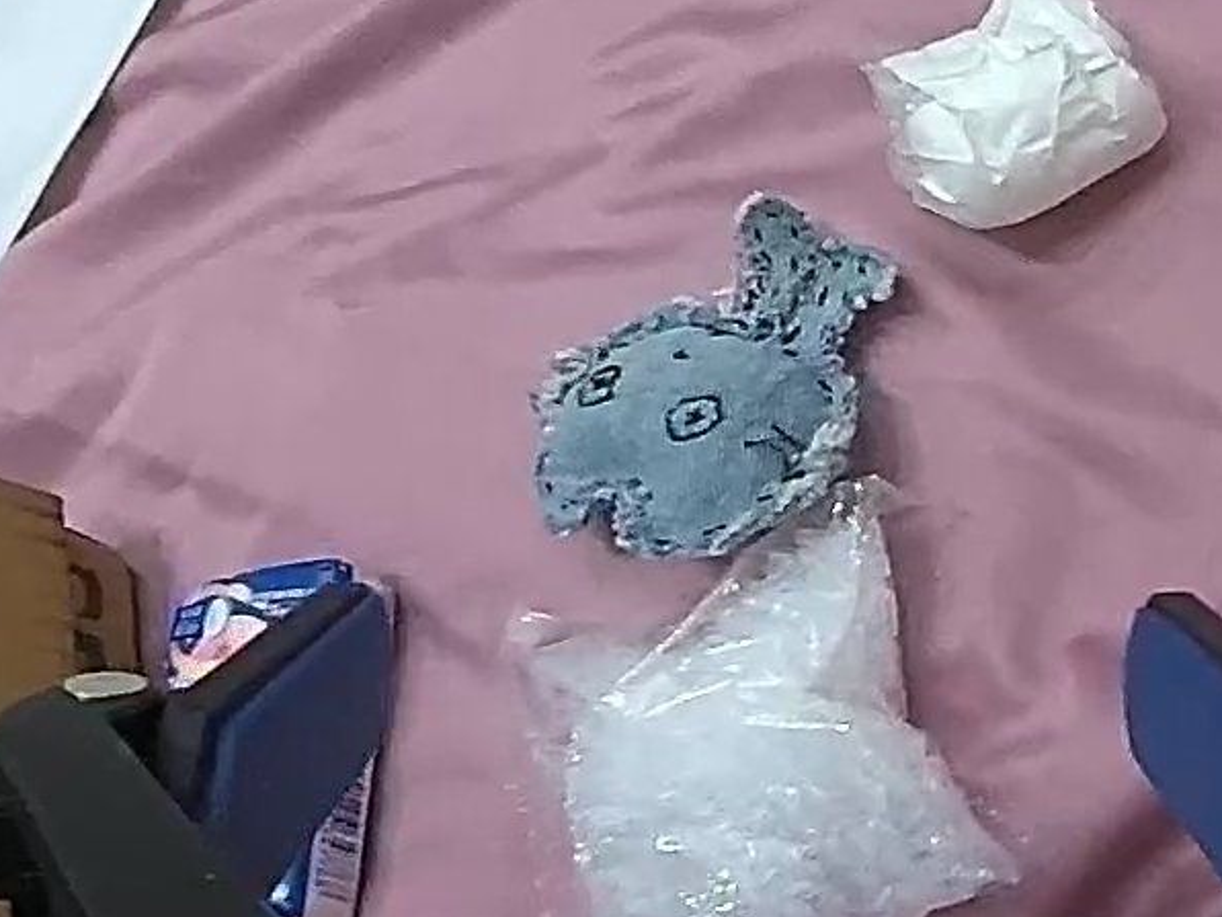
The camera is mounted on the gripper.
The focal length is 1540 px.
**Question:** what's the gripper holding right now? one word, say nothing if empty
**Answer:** Nothing

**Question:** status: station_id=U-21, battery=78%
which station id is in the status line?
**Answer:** The station id is U-21.

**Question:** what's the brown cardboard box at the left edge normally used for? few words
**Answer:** storing or shipping things

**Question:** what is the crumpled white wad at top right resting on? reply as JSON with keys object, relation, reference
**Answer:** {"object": "crumpled white wad", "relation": "on", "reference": "pink cloth"}

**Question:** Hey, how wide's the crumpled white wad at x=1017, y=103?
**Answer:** around 43 millimetres

